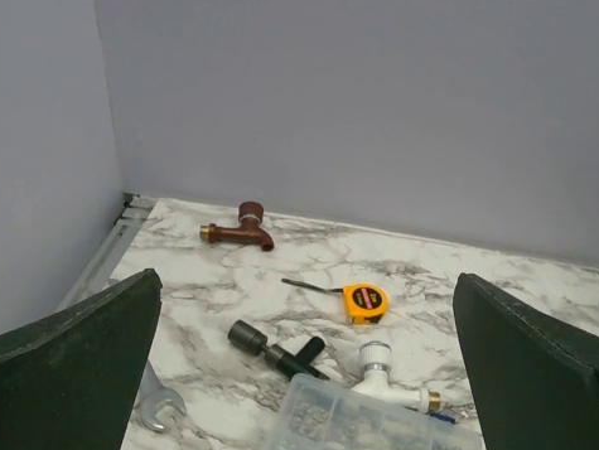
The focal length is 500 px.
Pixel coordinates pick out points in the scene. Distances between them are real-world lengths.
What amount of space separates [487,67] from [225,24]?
34.0cm

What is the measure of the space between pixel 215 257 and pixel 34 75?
315 mm

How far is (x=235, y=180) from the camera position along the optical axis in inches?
30.88

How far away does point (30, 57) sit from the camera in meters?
0.536

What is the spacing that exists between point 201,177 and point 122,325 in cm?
67.9

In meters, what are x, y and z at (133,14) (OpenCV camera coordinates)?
(-0.215, -0.273, 0.648)

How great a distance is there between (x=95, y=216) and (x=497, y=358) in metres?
0.715

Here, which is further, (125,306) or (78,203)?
(78,203)

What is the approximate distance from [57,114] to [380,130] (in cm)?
41.3

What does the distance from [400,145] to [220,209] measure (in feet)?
0.992

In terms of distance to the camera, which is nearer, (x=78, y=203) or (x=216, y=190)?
(x=78, y=203)

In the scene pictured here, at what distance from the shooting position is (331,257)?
736 mm

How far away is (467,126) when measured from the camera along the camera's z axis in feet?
2.195

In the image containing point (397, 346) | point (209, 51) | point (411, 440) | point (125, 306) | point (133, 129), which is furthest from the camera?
point (133, 129)

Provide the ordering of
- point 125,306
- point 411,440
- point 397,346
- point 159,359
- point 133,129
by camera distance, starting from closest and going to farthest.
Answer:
1. point 125,306
2. point 411,440
3. point 159,359
4. point 397,346
5. point 133,129

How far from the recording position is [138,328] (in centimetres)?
13.7

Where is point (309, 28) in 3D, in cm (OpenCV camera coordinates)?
(1.3, -24.9, 62.3)

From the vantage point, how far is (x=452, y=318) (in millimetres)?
661

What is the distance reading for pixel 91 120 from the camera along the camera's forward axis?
0.685 meters

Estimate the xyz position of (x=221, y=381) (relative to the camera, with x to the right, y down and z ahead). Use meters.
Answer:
(-0.087, 0.174, 0.555)

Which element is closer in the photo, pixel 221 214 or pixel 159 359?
pixel 159 359

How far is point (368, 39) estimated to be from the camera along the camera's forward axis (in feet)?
2.032

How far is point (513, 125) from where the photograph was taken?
0.657m
